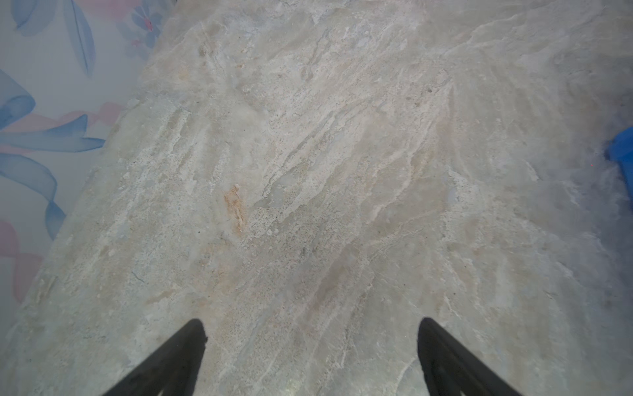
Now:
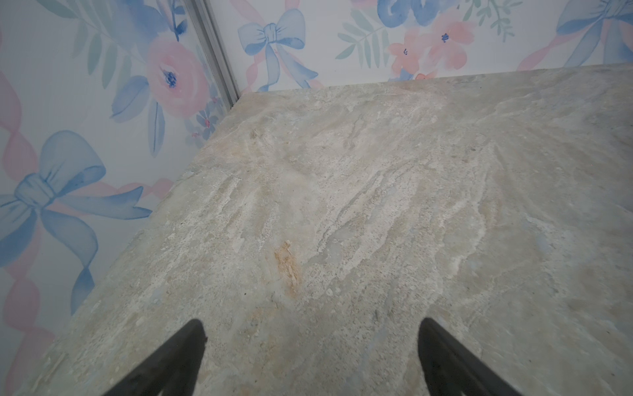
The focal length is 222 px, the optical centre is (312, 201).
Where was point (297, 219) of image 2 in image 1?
[247, 163]
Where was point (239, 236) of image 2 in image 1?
[192, 178]
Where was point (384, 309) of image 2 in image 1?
[310, 247]
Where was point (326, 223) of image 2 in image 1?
[272, 168]
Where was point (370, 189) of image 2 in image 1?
[319, 133]
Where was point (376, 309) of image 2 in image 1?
[304, 246]
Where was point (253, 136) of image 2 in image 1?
[202, 52]
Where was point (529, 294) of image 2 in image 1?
[423, 237]
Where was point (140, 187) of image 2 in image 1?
[84, 115]
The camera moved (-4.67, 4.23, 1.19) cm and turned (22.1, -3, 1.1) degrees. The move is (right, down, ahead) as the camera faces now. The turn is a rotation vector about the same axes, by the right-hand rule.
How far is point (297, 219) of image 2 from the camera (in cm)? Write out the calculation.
Same point in image 1: (247, 163)
Lens distortion: small
Without the rotation = (247, 163) rotated by (-22.1, 3, -1.1) degrees = (259, 251)
Disparity in x = 259 − 297 = -38 px
Pixels from centre = 259 − 312 = -53 px
Depth = (focal length × move right − pixels from centre × move ahead) ÷ disparity = (222 × (-4.67) − (-53) × 1.19) ÷ (-38) = (-1036.74 − (-63.07)) ÷ (-38) = -973.67 ÷ (-38) = 25.6 cm
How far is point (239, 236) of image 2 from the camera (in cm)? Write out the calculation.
Same point in image 1: (192, 178)
Lens distortion: small
Without the rotation = (192, 178) rotated by (-22.1, 3, -1.1) degrees = (203, 267)
Disparity in x = 203 − 239 = -36 px
Pixels from centre = 203 − 312 = -109 px
Depth = (focal length × move right − pixels from centre × move ahead) ÷ disparity = (222 × (-4.67) − (-109) × 1.19) ÷ (-36) = (-1036.74 − (-129.71)) ÷ (-36) = -907.03 ÷ (-36) = 25.2 cm
